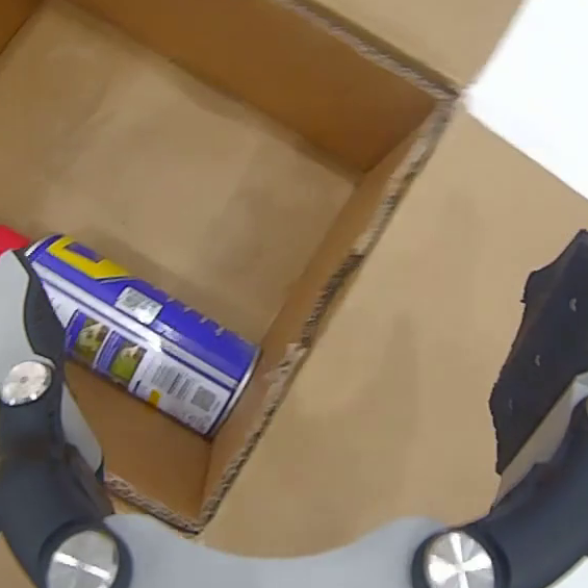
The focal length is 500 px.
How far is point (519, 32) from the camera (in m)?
0.417
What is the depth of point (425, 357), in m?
0.226
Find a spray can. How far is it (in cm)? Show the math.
Location: (137, 337)
Endpoints: (81, 363), (132, 276)
Size in pixels = sqrt((132 - 81)**2 + (363 - 276)**2) = 101 px
Actual size ~ 6.0 cm
Distance from the camera = focal length * actual size / size in pixels = 500 * 6.0 / 101 = 29.7 cm
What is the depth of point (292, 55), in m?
0.281
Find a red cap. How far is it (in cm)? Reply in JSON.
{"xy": [7, 234], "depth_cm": 32.9}
